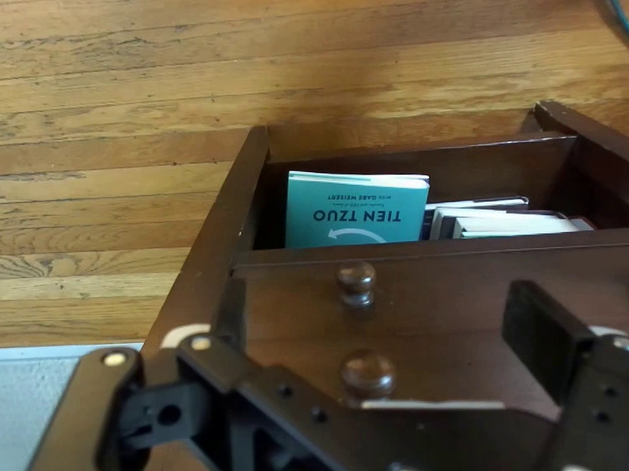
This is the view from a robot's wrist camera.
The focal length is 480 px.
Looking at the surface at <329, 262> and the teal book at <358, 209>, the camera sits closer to the surface at <329, 262>.
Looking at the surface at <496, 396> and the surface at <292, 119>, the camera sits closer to the surface at <496, 396>.
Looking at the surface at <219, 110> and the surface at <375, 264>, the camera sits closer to the surface at <375, 264>.
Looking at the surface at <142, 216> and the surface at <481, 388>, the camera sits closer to the surface at <481, 388>.
